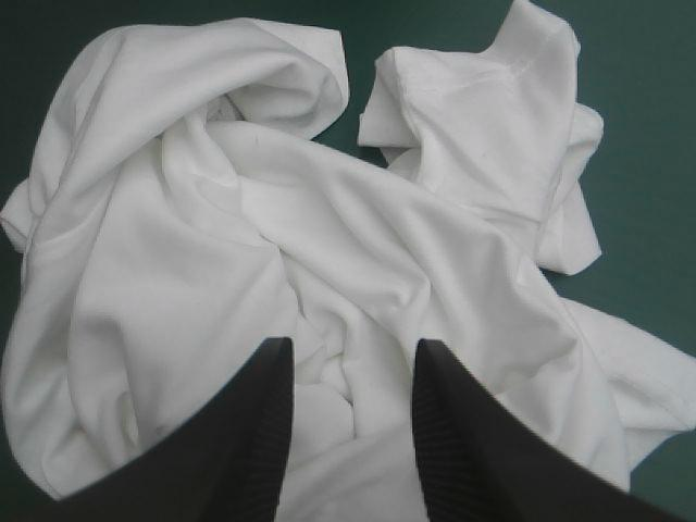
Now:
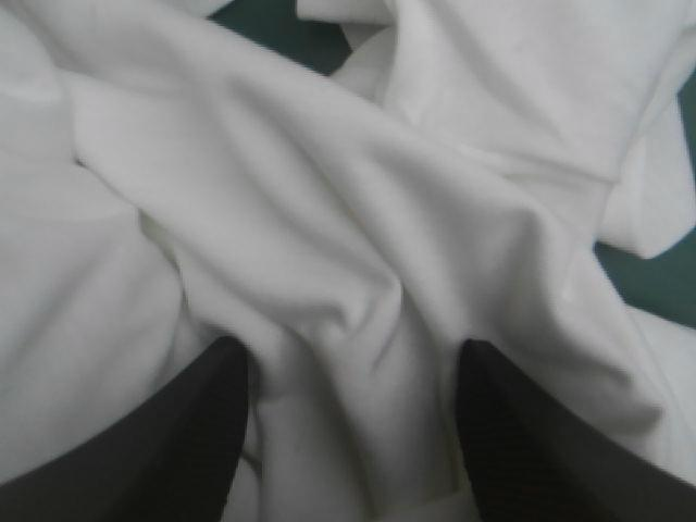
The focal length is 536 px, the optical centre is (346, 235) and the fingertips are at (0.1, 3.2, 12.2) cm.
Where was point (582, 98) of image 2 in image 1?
[518, 178]
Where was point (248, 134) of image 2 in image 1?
[344, 200]
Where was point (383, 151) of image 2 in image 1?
[419, 206]
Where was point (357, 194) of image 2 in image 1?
[405, 229]
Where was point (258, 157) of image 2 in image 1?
[349, 213]
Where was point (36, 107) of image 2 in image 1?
[227, 190]
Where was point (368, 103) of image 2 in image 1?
[409, 182]
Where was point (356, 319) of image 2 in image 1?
[405, 301]
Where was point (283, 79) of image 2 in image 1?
[365, 171]
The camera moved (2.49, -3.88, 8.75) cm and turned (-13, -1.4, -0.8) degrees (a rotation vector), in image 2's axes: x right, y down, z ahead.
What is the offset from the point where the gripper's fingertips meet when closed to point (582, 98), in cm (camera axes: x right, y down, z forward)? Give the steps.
Match in image 1: (518, 178)
Lens distortion: small
Corrected for the turn = (518, 178) rotated by (13, 1.4, 0.8) degrees = (544, 51)
Parallax in y = 51 − 98 = -47 px
Pixels from centre = 51 − 235 = -184 px
Depth = (focal length × move down − pixels from centre × move ahead) / parallax = (536 × (-3.88) − (-184) × 8.75) / (-47) = (-2079.68 − (-1610)) / (-47) = -469.68 / (-47) = 10.0 cm
Right of the camera = (x − centre x) × depth / focal length = (582 − 346) × 10.0 / 536 = 4.4 cm
Down from the camera = (y − centre y) × depth / focal length = (98 − 235) × 10.0 / 536 = -2.6 cm
From the fingertips = (right, down, depth) − fingertips = (4.4, -2.6, 10.0) − (0.1, 3.2, 12.2) = (4.3, -5.8, -2.2) cm
Between the fingers? no
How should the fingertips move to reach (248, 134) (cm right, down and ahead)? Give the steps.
Match in image 1: (344, 200)
Lens distortion: small
Corrected for the turn = (344, 200) rotated by (13, 1.4, 0.8) degrees = (359, 74)
Parallax in x = 359 − 248 = 111 px
Pixels from centre = 359 − 346 = 13 px
Depth = (focal length × move right − pixels from centre × move ahead) / parallax = (536 × 2.49 − 13 × 8.75) / 111 = (1334.64 − 113.75) / 111 = 1220.89 / 111 = 11.0 cm
Right of the camera = (x − centre x) × depth / focal length = (248 − 346) × 11.0 / 536 = -2.0 cm
Down from the camera = (y − centre y) × depth / focal length = (134 − 235) × 11.0 / 536 = -2.1 cm
From the fingertips = (right, down, depth) − fingertips = (-2.0, -2.1, 11.0) − (0.1, 3.2, 12.2) = (-2.1, -5.3, -1.2) cm
Between the fingers? no
